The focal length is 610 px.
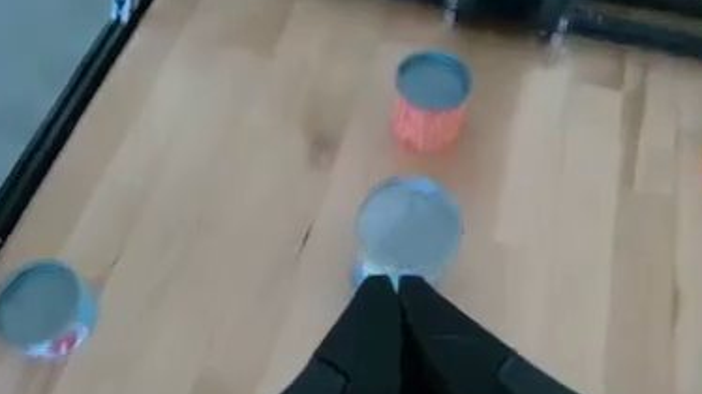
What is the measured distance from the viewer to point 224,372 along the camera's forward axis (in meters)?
0.433

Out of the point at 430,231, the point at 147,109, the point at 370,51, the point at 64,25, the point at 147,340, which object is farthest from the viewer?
the point at 64,25

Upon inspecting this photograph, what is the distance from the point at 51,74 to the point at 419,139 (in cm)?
144.2

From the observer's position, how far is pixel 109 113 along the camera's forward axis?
54.8 centimetres

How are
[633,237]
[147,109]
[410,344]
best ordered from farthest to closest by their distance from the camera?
[147,109]
[633,237]
[410,344]

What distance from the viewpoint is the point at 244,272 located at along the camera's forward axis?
472mm

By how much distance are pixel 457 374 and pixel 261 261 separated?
0.415 metres

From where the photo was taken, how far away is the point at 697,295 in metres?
0.474

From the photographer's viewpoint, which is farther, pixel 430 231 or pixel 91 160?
pixel 91 160

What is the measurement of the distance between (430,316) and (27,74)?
1.824 metres

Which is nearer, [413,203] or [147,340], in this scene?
[413,203]

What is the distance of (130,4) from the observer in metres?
0.606

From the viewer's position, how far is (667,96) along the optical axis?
57.5 centimetres

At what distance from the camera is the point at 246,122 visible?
0.547m

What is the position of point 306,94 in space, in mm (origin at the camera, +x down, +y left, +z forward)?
(-95, 41, 565)

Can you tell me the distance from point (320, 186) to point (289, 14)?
0.680ft

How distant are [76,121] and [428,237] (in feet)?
1.160

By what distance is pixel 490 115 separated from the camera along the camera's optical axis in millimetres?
558

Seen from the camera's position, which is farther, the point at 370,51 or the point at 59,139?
the point at 370,51

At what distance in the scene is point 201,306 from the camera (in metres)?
0.457

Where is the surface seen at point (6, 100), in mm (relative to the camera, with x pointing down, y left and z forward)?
(-257, 917, 1591)

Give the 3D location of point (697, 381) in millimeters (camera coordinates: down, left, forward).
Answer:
(133, -249, 440)

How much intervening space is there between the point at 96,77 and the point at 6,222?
6.33 inches
